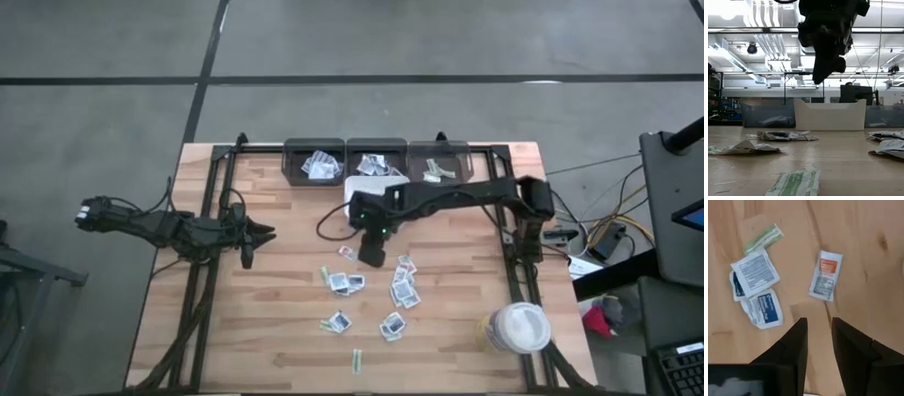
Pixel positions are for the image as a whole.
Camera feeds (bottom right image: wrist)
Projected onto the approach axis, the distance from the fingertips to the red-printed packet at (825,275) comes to 0.12m.
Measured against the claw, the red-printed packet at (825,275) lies right.
